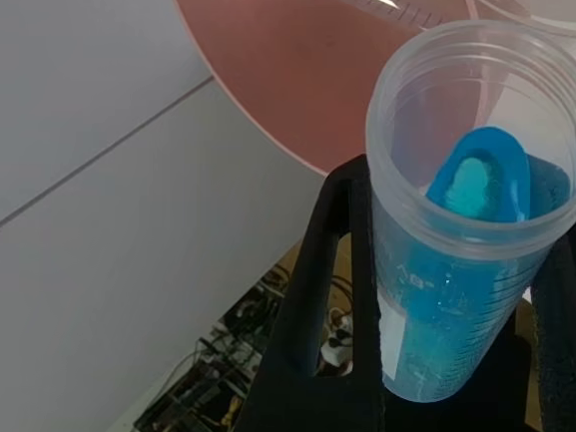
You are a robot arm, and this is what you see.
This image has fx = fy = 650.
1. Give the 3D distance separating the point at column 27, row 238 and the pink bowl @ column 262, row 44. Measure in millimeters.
roughly 206 mm
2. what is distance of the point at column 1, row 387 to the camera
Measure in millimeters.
roughly 485 mm
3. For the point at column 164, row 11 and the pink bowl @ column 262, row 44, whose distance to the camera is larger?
the point at column 164, row 11
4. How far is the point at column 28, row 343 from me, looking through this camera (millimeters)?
roughly 478 mm
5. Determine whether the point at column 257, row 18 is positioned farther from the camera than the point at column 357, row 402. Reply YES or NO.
YES
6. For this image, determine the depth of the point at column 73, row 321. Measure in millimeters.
roughly 509 mm
